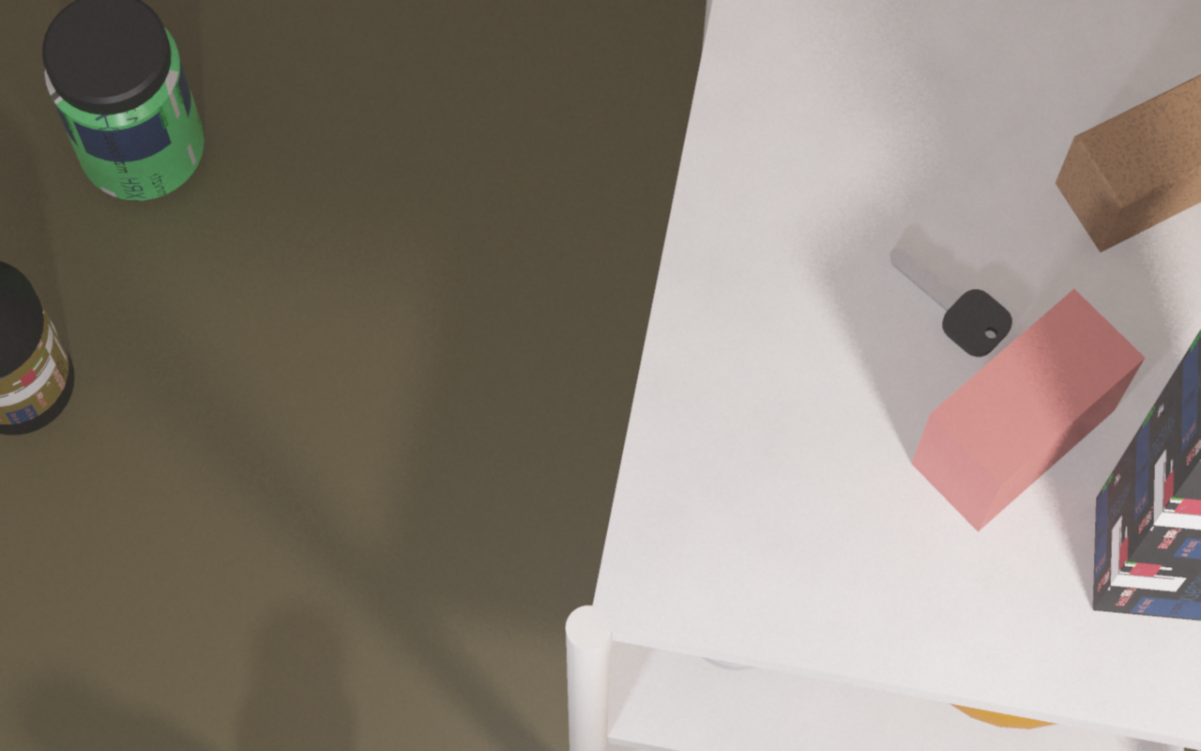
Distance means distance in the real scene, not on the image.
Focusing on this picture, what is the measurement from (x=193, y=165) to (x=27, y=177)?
0.081 meters

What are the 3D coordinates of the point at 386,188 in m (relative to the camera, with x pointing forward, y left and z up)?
(1.198, 0.102, 0.089)

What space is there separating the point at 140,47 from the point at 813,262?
1.298 feet

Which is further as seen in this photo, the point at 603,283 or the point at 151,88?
the point at 603,283

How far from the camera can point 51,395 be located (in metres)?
1.135

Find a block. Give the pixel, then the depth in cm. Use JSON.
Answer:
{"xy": [1026, 409], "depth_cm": 77.2}

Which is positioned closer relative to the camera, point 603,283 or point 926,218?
point 926,218

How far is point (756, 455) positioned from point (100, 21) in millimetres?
440

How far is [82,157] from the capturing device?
116.4 cm

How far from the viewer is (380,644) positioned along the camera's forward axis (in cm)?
112.0

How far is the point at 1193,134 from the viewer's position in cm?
81.8

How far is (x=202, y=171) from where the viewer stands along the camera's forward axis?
3.940 feet

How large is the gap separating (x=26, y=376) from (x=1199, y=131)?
21.05 inches

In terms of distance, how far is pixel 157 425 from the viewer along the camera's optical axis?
3.791 feet

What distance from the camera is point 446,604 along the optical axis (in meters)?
1.126

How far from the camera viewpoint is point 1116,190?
0.811 m

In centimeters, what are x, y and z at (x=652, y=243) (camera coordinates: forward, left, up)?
(118.9, -2.5, 6.2)

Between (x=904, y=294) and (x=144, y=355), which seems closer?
(x=904, y=294)

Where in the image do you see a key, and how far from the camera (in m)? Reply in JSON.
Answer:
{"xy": [960, 309], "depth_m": 0.833}
